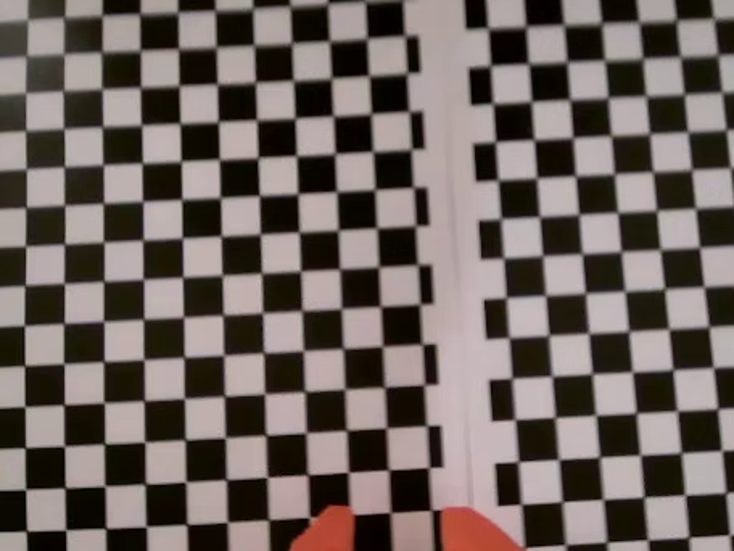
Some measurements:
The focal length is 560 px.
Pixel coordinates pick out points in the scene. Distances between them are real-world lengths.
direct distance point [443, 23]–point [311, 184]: 35 mm
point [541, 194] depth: 89 mm
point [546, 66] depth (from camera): 90 mm
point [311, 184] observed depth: 93 mm
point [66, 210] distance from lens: 96 mm
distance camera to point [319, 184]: 93 mm
